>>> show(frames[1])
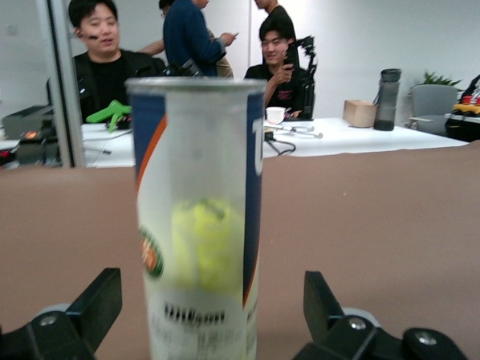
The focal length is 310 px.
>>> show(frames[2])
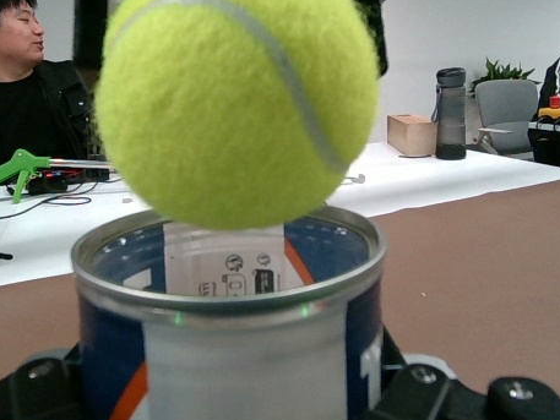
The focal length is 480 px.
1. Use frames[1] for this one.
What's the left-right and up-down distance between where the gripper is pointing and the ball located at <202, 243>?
About 0.5 cm to the left and 2.5 cm up.
